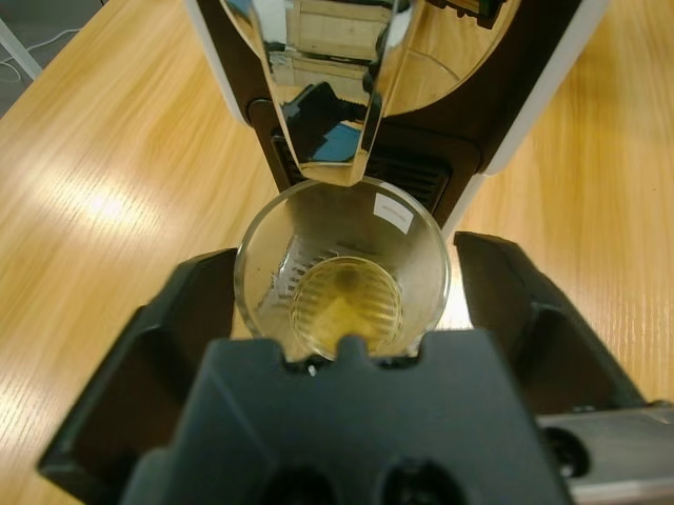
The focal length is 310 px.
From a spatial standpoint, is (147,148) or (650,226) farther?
(147,148)

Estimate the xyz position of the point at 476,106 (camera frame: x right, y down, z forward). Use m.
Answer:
(0.038, -0.048, 0.089)

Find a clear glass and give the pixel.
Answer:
(342, 276)

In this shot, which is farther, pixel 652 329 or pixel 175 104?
pixel 175 104

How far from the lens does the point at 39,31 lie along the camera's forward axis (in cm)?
155.0

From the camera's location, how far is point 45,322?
0.683 feet

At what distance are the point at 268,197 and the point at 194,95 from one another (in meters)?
0.14

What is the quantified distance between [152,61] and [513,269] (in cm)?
37.6

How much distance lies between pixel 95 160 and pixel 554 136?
38.4 centimetres

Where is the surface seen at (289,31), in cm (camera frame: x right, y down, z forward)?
(-1.1, -4.7, 6.0)

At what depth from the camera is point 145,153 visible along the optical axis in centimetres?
25.9

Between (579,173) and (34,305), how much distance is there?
416 millimetres

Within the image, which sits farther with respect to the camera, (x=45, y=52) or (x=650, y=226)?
(x=45, y=52)

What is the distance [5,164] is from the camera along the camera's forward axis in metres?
0.26

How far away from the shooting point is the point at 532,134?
0.856 ft

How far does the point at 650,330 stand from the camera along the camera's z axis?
20.0 centimetres

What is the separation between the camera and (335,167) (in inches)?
3.27

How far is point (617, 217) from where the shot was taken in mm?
231
